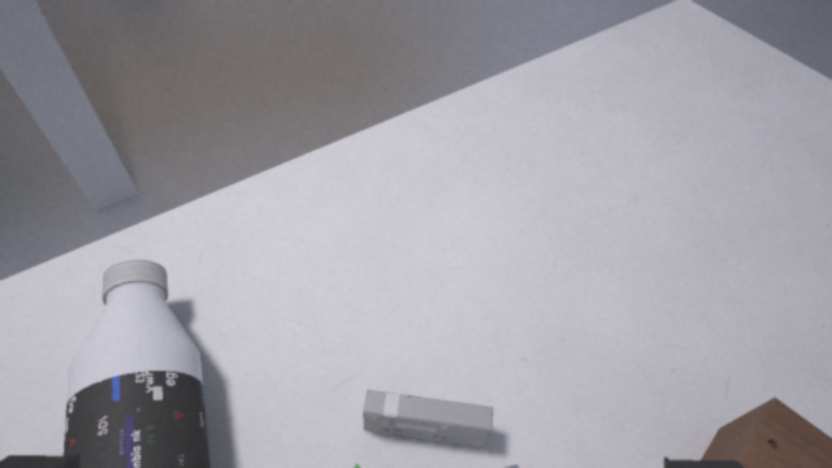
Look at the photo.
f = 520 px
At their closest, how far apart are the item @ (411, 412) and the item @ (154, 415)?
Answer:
About 7 centimeters
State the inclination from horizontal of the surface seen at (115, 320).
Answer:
About 24°
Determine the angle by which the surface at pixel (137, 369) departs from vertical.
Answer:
About 73°
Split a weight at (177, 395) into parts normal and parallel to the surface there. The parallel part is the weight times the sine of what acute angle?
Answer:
About 51°
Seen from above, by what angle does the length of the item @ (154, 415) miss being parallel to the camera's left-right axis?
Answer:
About 71°
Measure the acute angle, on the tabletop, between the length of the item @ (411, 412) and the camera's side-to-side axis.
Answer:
About 7°
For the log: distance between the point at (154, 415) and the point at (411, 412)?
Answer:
About 11 centimeters
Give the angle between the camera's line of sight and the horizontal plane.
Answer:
About 53°
